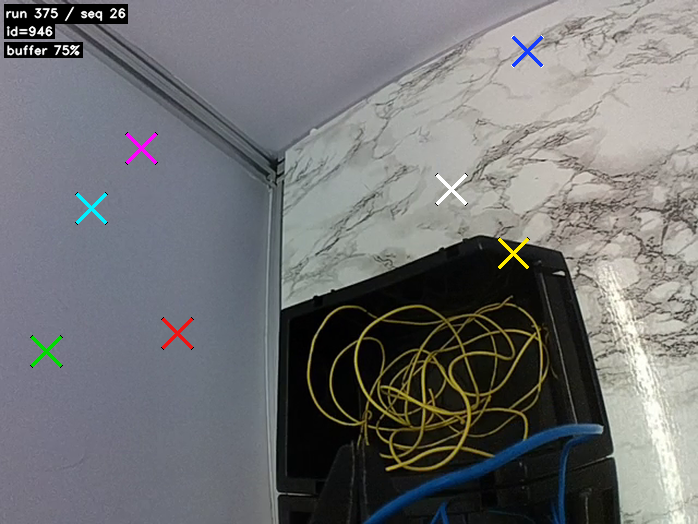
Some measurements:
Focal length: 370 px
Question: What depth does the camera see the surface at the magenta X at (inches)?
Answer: 14.5

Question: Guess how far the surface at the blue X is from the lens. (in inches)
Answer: 12.5

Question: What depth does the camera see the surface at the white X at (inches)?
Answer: 12.0

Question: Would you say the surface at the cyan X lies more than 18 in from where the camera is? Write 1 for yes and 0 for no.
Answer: 0

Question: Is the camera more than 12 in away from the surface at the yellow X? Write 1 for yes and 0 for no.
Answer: 0

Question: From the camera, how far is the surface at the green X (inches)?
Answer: 8.4

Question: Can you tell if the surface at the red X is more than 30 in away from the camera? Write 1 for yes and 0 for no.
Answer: 0

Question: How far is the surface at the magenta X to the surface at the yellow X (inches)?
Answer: 16.0

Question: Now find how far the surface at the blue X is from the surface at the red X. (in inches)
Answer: 18.3

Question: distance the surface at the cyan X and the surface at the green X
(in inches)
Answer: 5.8

